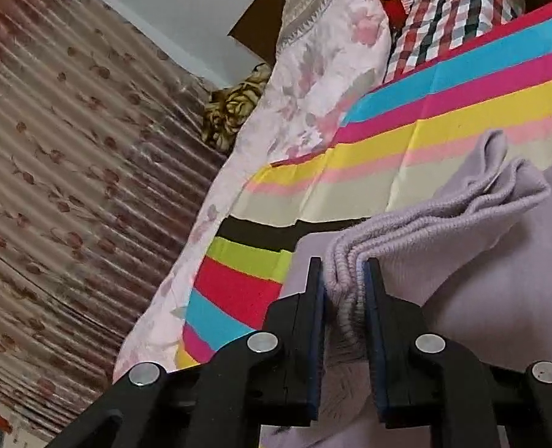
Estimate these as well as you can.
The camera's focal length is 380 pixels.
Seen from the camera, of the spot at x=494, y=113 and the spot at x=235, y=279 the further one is the spot at x=235, y=279.
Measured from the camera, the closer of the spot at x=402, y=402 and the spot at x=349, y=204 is the spot at x=402, y=402.
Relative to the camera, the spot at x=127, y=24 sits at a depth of 219.5 centimetres.
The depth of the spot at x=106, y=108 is 208.3 centimetres.
